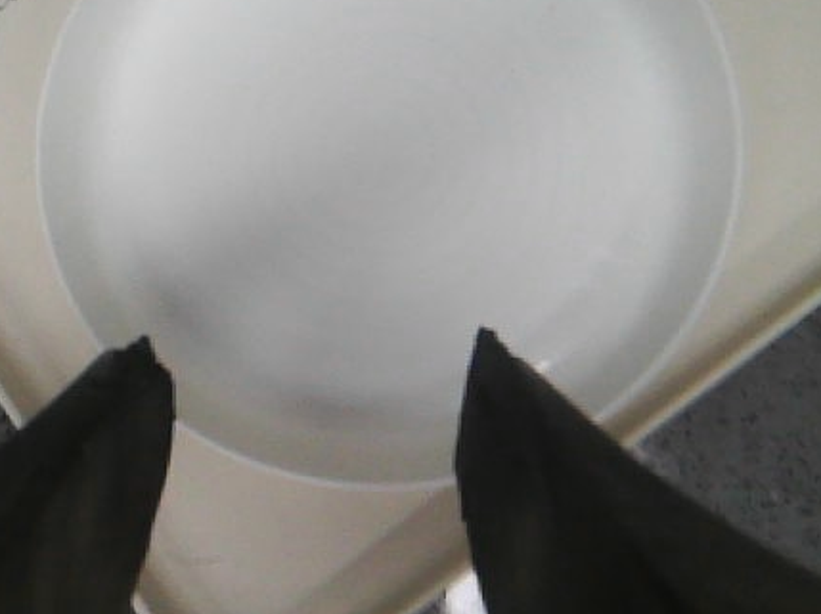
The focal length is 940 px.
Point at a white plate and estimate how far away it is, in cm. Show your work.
Location: (391, 94)
Opposite edges: (66, 279), (708, 15)
Apparent size = sqrt((708 - 66)**2 + (279 - 15)**2) = 694 px
Actual size ~ 18.4 cm
Depth = focal length * actual size / apparent size = 940 * 18.4 / 694 = 24.9 cm
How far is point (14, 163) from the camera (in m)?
0.27
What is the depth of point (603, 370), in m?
0.24
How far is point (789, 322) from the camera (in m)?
0.24
